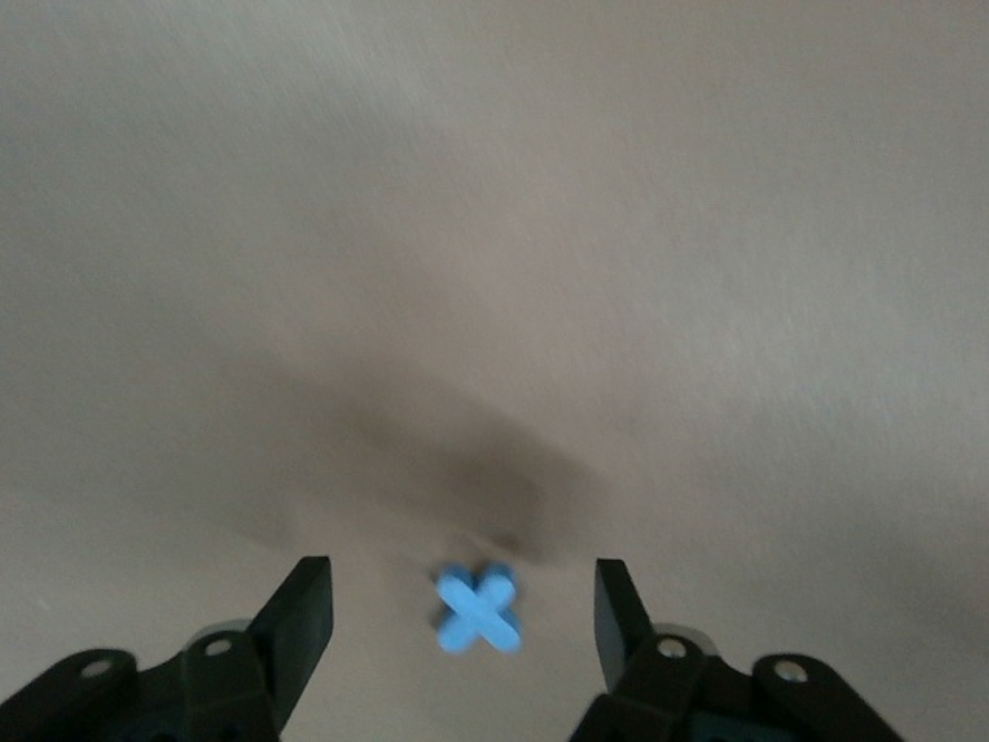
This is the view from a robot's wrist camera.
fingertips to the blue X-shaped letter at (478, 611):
1.4 centimeters
